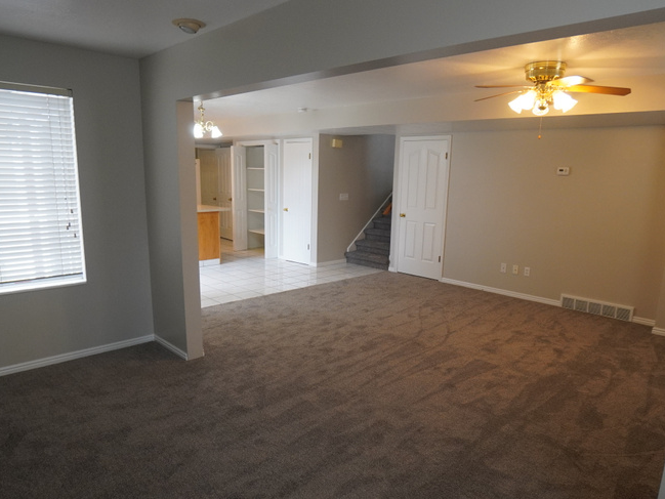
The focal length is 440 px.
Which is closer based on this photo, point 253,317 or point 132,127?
point 132,127

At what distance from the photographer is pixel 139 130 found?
3.93 m

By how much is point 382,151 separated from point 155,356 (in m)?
6.14

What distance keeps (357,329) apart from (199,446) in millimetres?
2287

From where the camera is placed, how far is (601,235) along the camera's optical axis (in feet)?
17.1

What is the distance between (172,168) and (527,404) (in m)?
3.26

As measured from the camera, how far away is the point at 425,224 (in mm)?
6950

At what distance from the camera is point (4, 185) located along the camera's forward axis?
3.39 m

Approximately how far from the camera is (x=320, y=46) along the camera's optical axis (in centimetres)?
229

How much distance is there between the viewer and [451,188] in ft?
21.5

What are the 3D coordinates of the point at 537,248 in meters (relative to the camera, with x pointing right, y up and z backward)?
(2.69, 0.00, -5.75)

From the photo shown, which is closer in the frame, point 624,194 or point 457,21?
point 457,21

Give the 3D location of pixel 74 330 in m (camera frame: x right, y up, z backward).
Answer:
(-2.19, -0.69, -3.76)

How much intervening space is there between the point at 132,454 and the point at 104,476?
0.20 m

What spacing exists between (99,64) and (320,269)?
4.67 metres

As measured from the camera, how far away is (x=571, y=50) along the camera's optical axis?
124 inches

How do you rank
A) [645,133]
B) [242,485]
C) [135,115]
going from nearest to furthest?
[242,485], [135,115], [645,133]

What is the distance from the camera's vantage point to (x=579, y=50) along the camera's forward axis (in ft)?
10.3

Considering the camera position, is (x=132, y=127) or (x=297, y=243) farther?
(x=297, y=243)

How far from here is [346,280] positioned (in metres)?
6.81

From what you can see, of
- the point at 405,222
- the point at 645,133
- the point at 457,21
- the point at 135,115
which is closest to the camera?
the point at 457,21

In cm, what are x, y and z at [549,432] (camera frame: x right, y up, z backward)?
(140, -118, -276)

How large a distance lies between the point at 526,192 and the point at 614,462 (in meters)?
3.98
